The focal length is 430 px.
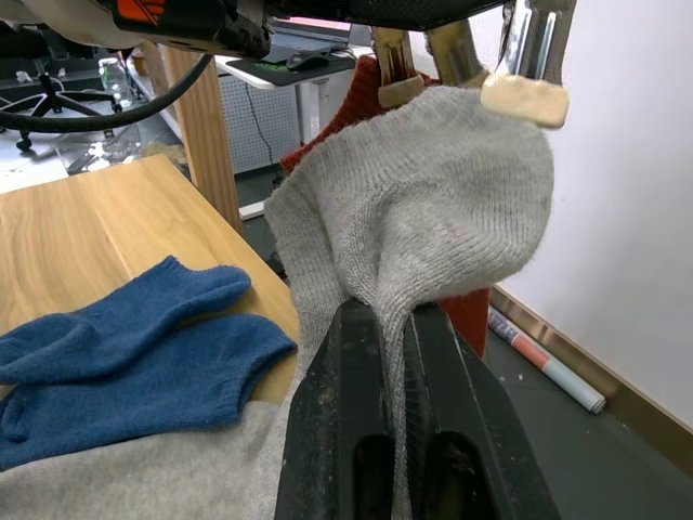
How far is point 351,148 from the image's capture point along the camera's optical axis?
0.10 metres

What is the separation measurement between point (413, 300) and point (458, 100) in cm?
5.2

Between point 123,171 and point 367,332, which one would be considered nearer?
point 367,332

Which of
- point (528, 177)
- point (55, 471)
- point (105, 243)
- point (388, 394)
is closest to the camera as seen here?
point (388, 394)

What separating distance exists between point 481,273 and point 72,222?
1.523 ft

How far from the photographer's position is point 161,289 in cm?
34.2

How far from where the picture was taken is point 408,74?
163 mm

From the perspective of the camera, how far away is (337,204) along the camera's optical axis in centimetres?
10.0

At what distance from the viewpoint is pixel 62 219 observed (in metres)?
0.43

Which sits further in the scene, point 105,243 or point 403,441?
point 105,243

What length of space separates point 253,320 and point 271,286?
49 mm

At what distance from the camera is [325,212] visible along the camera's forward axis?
0.337 feet

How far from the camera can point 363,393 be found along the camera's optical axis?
2.50 inches

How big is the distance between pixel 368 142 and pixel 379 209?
0.02 metres

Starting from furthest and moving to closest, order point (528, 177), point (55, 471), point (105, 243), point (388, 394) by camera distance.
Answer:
1. point (105, 243)
2. point (55, 471)
3. point (528, 177)
4. point (388, 394)

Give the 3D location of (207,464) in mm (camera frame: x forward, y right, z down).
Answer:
(228, -76, 111)

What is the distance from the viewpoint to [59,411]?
0.24m

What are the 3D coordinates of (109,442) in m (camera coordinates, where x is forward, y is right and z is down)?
(0.232, -0.132, 0.102)

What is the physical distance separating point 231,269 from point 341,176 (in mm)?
259

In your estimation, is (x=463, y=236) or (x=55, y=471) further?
(x=55, y=471)

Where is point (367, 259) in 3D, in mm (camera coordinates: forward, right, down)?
(90, 4, 0)

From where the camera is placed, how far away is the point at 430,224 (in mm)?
87

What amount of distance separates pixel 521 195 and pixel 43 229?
0.47 meters
